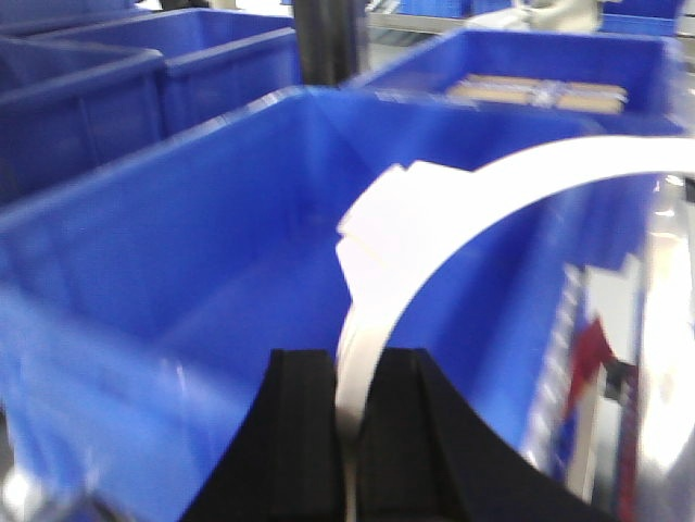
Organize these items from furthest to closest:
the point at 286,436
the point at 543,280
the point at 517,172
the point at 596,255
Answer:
the point at 596,255 > the point at 543,280 > the point at 517,172 > the point at 286,436

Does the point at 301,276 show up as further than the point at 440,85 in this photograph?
No

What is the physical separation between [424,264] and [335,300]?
17.00 inches

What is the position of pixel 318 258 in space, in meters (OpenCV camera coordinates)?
(-0.032, 0.017, 0.592)

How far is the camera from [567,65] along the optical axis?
925 millimetres

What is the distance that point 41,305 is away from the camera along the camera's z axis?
0.38 m

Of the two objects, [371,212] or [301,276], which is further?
[301,276]

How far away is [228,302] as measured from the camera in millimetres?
531

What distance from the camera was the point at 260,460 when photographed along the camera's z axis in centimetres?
8.1

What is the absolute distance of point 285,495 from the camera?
7.4cm

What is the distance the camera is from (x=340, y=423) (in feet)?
0.33

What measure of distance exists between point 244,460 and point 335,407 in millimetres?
22

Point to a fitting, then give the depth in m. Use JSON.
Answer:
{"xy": [396, 216], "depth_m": 0.111}

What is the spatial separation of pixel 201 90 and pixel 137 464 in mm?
597

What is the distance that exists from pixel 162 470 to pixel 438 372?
22.7 cm

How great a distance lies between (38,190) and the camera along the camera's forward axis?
608mm

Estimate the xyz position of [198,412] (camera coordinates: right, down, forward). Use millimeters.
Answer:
(-61, 69, 220)

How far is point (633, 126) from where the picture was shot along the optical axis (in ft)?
1.67
